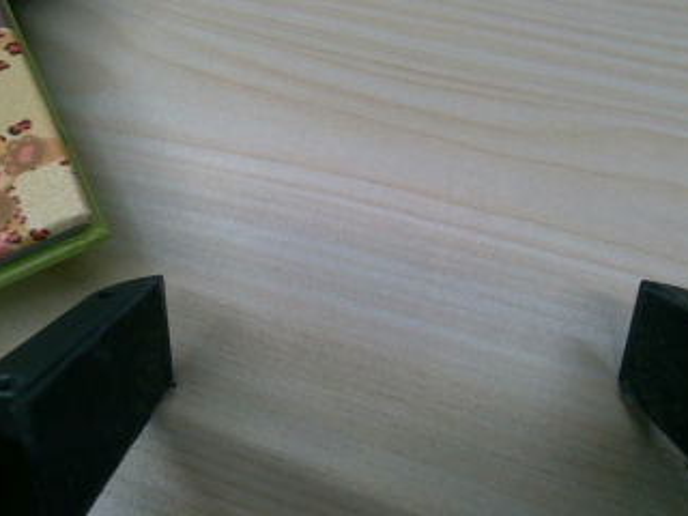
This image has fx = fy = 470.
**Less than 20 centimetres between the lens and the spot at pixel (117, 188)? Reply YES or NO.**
YES

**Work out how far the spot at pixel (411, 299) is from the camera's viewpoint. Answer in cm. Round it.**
About 10 centimetres from the camera.

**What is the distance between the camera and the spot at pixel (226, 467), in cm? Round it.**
It's about 9 centimetres away.

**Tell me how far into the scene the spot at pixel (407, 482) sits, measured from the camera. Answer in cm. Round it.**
About 9 centimetres from the camera.

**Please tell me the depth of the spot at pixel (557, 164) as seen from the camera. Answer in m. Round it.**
Looks like 0.12 metres.

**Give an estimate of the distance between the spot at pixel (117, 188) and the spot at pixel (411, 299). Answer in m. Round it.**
Roughly 0.08 metres in a straight line.

